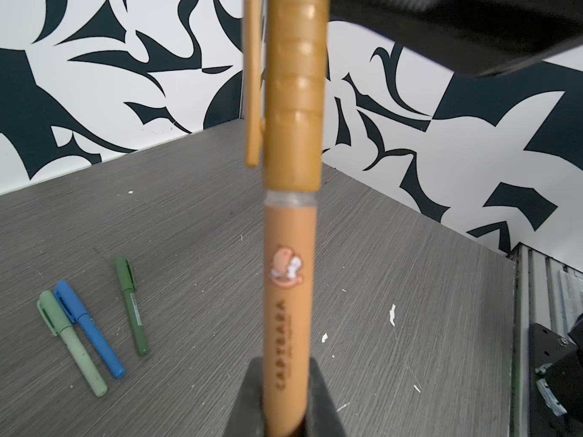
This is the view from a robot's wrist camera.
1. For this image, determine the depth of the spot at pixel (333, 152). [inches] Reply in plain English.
From the viewpoint of this photo, the spot at pixel (333, 152) is 29.6 in away.
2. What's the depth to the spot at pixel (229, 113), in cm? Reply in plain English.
The camera sees the spot at pixel (229, 113) at a depth of 79.6 cm.
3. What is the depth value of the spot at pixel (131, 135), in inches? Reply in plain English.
The distance between the lens and the spot at pixel (131, 135) is 23.1 in.
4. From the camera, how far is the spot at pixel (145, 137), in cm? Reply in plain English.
From the lens, the spot at pixel (145, 137) is about 61.6 cm away.
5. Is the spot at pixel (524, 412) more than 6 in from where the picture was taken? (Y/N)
Y
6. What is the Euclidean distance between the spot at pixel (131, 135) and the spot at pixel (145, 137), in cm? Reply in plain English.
The direct distance between the spot at pixel (131, 135) and the spot at pixel (145, 137) works out to 3.2 cm.
